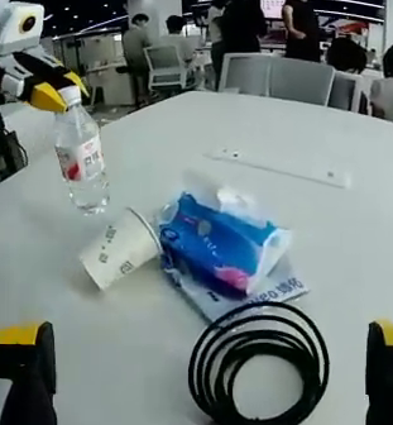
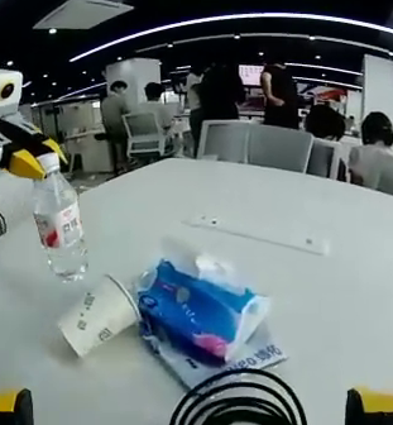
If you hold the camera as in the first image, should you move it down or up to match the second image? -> up
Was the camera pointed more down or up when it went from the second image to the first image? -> down
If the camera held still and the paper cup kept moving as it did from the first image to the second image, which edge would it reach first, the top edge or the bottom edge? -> the bottom edge
